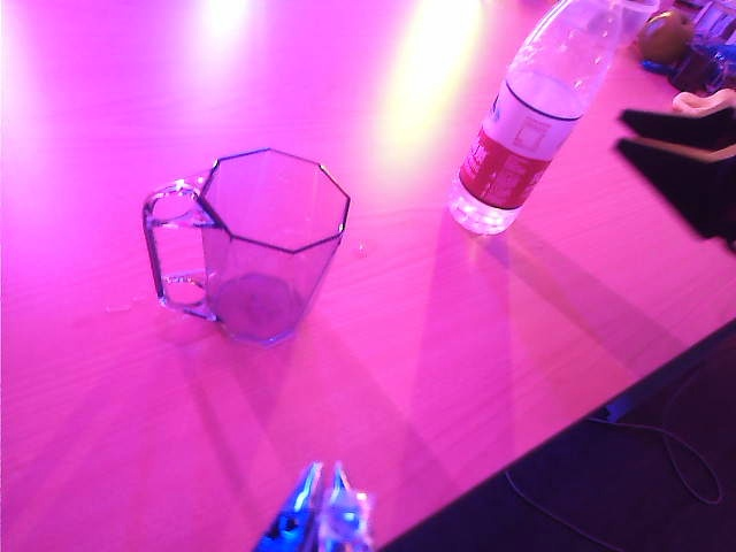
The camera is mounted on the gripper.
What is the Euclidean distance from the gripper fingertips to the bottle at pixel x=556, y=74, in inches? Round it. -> 13 in in a straight line.
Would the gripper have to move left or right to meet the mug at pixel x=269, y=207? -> Going by the photo, left.
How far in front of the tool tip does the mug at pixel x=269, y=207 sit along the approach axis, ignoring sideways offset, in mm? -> 244 mm along the approach axis.
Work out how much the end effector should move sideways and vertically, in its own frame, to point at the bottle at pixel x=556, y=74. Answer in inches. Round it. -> You'd move 5 in right and 1 in up.
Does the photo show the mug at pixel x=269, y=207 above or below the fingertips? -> In the photo, the mug at pixel x=269, y=207 is above the fingertips.
